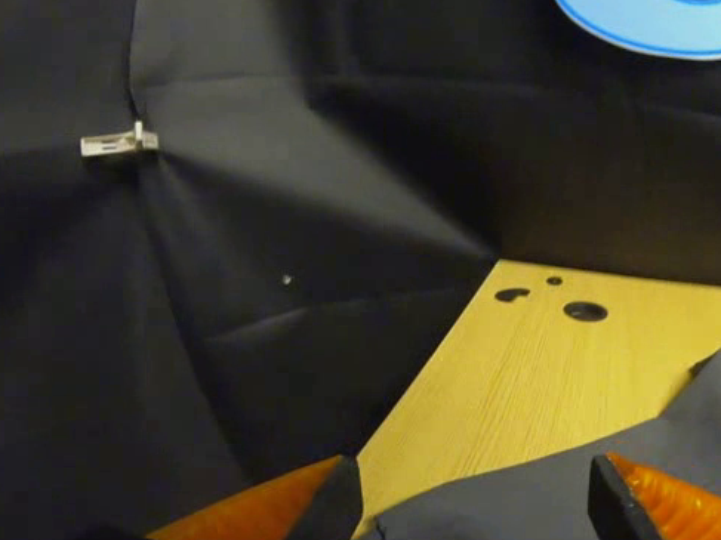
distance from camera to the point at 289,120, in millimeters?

Looks like 585 millimeters.

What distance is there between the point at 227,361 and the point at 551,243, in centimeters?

48.8 centimeters

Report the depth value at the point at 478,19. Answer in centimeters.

It's 45.3 centimeters away.

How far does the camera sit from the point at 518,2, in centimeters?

Close to 42.2 centimeters.

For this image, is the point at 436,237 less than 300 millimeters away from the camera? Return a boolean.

false

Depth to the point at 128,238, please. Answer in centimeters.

I'd say 53.3 centimeters.

